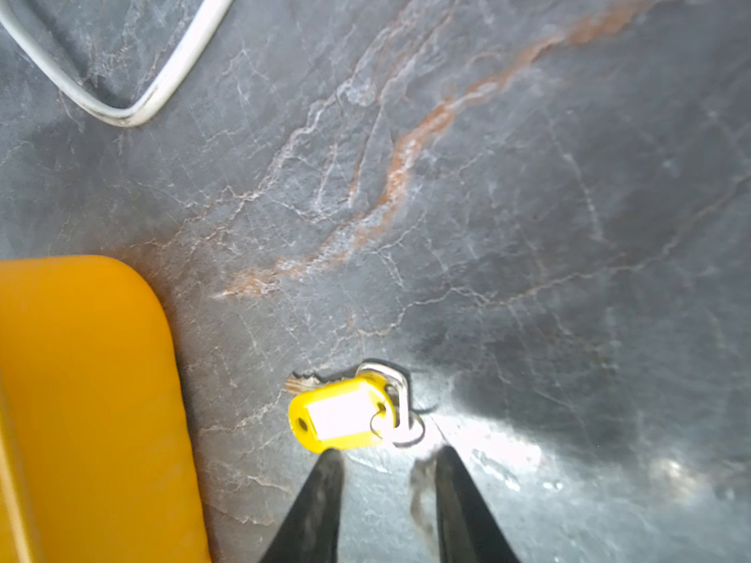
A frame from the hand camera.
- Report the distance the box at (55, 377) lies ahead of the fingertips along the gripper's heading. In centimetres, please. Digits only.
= 2.5
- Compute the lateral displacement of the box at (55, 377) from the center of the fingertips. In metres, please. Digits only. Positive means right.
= -0.113
